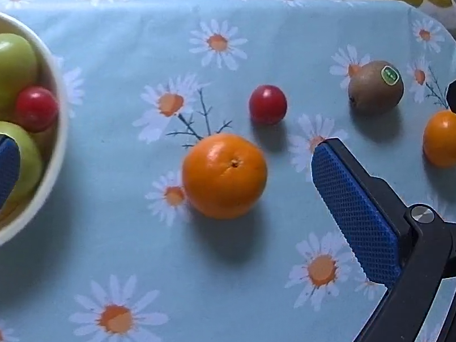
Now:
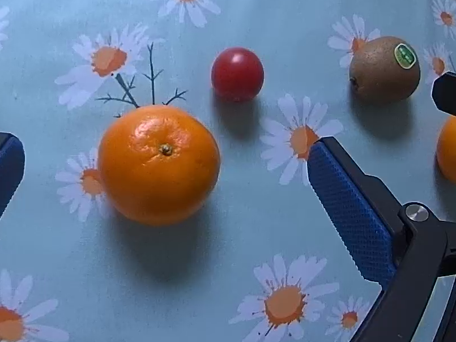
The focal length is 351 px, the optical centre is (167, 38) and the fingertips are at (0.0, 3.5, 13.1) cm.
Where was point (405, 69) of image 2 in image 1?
[391, 86]
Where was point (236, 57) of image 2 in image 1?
[266, 92]
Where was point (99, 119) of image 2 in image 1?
[171, 149]
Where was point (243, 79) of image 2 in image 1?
[273, 108]
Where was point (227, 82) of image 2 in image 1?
[261, 111]
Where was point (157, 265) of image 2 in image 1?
[229, 250]
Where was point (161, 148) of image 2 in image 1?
[231, 162]
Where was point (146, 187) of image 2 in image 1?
[224, 191]
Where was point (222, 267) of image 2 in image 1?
[273, 246]
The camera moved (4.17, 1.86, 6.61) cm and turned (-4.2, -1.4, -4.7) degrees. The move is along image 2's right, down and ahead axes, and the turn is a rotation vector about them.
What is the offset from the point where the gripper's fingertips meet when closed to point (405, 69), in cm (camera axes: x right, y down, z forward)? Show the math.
Same point in image 1: (391, 86)
Lens distortion: too large to triangulate
Depth by eye ≈ 19.9 cm
Right of the camera ≈ 16.3 cm
Down from the camera ≈ 2.1 cm
Offset = (right, down, depth) - fingertips = (16.3, 2.1, 19.9) - (0.0, 3.5, 13.1) = (16.3, -1.4, 6.8) cm
Is that point where the fingertips would close? no
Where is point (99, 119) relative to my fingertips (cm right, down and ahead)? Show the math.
Same point in image 1: (171, 149)
Lens distortion: small
Without the rotation = (171, 149) rotated by (4.2, 1.4, 4.7) degrees = (172, 122)
Parallax in x = 172 - 99 = 73 px
Pixels from centre = 172 - 167 = 5 px
Depth = (focal length * move right - pixels from centre * move ahead) / parallax = (351 * 4.17 - 5 * 6.61) / 73 = (1463.67 - 33.05) / 73 = 1430.62 / 73 = 19.6 cm
Right of the camera ≈ -4.0 cm
Down from the camera ≈ 4.7 cm
Offset = (right, down, depth) - fingertips = (-4.0, 4.7, 19.6) - (0.0, 3.5, 13.1) = (-4.0, 1.2, 6.5) cm
Is that point where the fingertips would close? no
